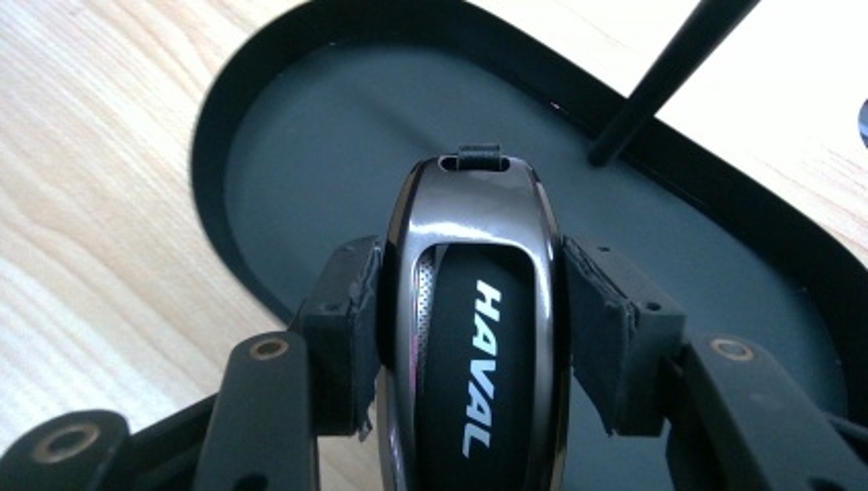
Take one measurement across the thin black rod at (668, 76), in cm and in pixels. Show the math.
True span ≈ 1.1 cm
Edges: (654, 63), (680, 87)
Apparent span = √((680 - 654)² + (87 - 63)²) = 35 px
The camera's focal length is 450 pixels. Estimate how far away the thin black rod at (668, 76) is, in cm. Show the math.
Depth = focal length × true span / apparent span = 450 × 1.1 / 35 = 14.1 cm
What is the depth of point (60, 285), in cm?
19.4
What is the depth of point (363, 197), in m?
0.203
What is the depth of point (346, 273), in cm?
8.3
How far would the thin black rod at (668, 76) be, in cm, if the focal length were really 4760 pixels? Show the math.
Depth = focal length × true span / apparent span = 4760 × 1.1 / 35 = 149.6 cm
